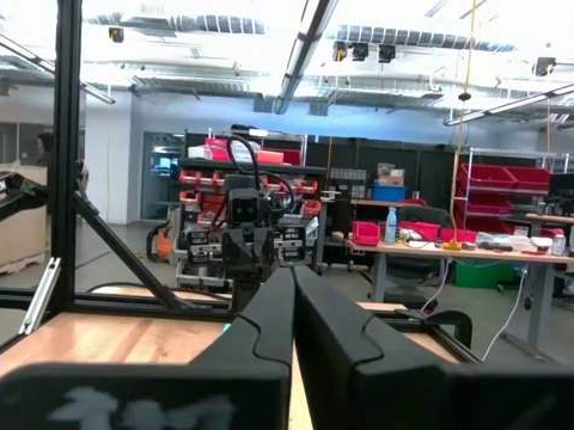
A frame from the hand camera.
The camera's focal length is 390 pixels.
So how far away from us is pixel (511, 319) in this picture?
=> 3.280 metres.
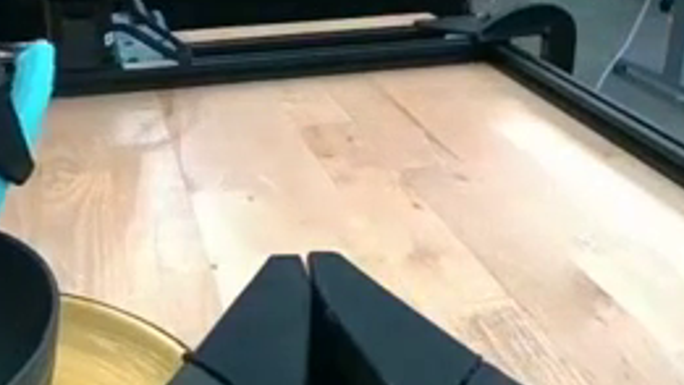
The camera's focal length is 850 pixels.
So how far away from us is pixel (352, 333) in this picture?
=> 0.082 metres.
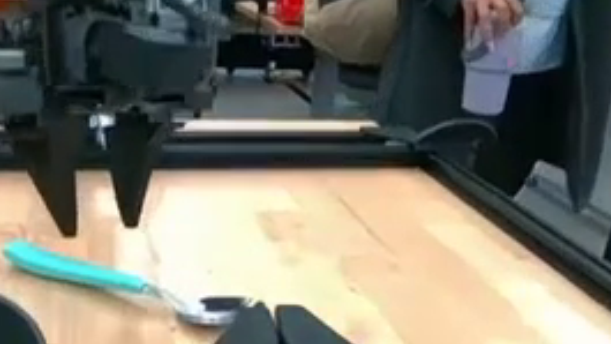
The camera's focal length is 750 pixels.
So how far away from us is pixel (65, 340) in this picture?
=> 0.419 metres.
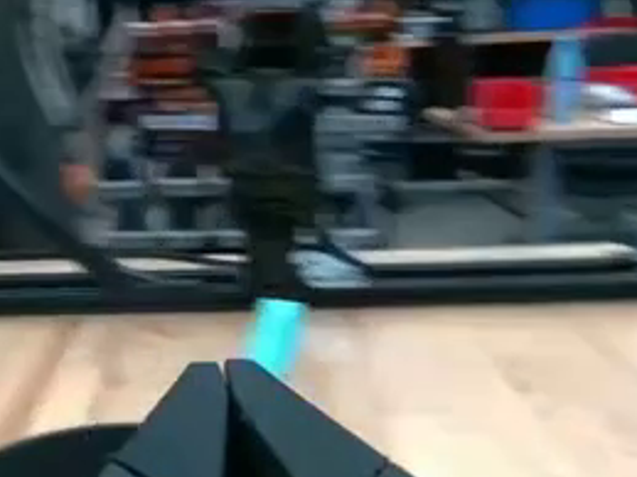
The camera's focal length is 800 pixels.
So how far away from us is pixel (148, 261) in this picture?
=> 0.846 metres.
